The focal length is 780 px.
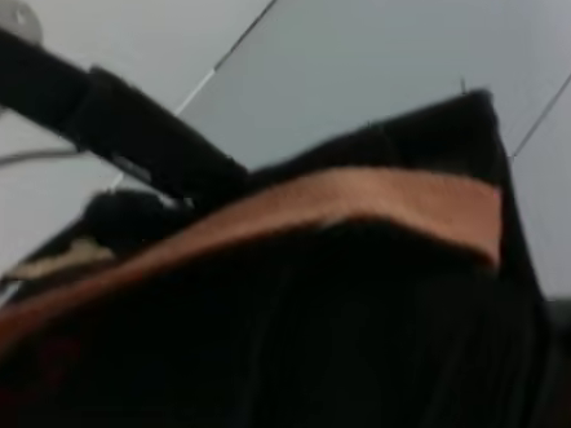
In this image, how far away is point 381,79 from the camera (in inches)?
31.75

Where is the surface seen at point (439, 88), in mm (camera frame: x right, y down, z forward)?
(154, -125, 770)

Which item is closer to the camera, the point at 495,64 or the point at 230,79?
the point at 495,64

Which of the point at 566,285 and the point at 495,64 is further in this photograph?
the point at 495,64

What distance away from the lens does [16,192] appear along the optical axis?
0.81 metres

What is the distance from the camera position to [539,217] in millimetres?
654

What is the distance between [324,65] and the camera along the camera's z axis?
0.85 metres

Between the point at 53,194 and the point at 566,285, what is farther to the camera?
the point at 53,194

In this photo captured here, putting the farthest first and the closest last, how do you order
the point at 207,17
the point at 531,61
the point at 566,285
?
1. the point at 207,17
2. the point at 531,61
3. the point at 566,285

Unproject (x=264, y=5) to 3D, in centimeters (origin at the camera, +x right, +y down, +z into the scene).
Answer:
(-2.6, -24.9, 92.9)

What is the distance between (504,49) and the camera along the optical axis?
0.76m

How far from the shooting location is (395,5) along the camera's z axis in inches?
33.70

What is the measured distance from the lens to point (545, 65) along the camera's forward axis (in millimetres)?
733

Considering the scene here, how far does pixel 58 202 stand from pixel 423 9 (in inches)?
17.42

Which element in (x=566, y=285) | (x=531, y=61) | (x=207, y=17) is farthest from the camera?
(x=207, y=17)

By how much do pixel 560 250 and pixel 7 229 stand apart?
543 millimetres

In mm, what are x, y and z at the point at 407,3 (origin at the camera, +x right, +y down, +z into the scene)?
(134, -232, 850)

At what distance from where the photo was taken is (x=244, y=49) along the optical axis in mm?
914

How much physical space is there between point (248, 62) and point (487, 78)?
28.6 centimetres

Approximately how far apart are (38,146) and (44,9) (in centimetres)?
14.0

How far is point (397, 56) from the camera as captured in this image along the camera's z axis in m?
0.82

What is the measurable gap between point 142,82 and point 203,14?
103 mm

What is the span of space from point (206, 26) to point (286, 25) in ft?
0.31
